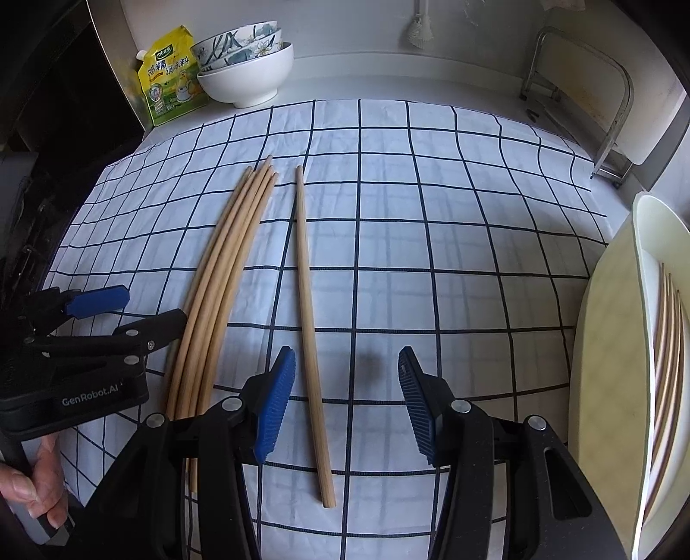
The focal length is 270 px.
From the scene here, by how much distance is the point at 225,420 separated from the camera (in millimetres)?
68

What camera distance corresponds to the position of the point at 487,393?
125 millimetres

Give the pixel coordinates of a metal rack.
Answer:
(629, 92)

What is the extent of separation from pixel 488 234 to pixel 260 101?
1.094 feet

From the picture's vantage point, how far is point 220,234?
175 mm

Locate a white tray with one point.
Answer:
[647,344]

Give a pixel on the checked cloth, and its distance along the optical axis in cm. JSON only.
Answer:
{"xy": [432, 241], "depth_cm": 16.7}

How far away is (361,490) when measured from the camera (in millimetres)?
108

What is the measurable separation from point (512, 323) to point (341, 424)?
0.116 m

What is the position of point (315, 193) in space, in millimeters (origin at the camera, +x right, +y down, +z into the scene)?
(-24, -77, 191)

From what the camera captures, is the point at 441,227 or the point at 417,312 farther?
the point at 441,227

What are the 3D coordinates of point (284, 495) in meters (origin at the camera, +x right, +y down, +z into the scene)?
(-0.033, 0.107, 0.108)

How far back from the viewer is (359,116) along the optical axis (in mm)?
217

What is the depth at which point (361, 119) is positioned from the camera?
0.715ft

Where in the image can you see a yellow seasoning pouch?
(172, 82)

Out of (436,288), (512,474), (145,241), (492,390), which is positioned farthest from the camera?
(145,241)

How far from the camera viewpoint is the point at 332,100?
0.218m

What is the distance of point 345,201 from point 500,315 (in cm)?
13.1

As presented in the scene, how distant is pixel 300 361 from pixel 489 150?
0.250 meters

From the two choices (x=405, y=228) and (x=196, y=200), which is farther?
(x=196, y=200)

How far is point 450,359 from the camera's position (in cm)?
13.5
